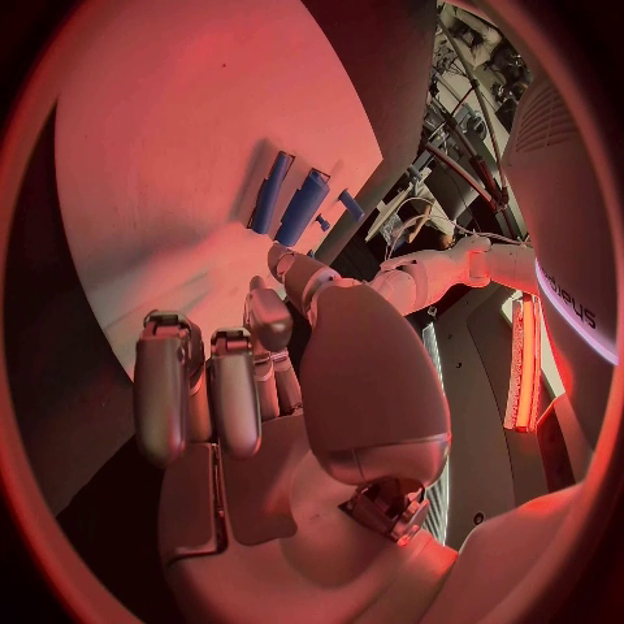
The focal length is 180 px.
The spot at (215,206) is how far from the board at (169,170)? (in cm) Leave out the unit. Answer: 4.1
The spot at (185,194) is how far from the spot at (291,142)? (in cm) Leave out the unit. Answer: 8.0
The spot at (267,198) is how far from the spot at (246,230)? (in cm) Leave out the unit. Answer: 4.6
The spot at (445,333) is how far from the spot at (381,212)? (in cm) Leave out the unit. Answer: 209.9
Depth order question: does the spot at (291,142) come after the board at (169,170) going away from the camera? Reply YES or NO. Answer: YES
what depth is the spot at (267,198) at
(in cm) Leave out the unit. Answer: 10.9
